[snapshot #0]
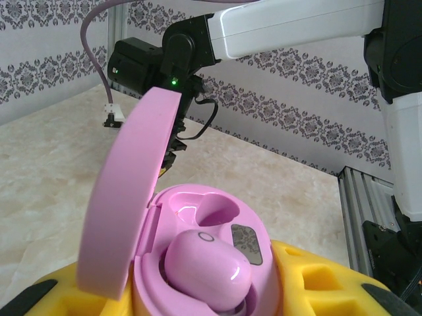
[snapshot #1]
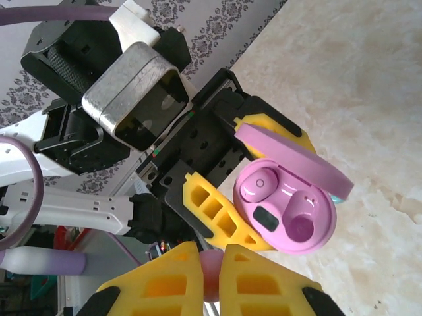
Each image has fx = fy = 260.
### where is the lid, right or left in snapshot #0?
Left.

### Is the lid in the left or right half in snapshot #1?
Right.

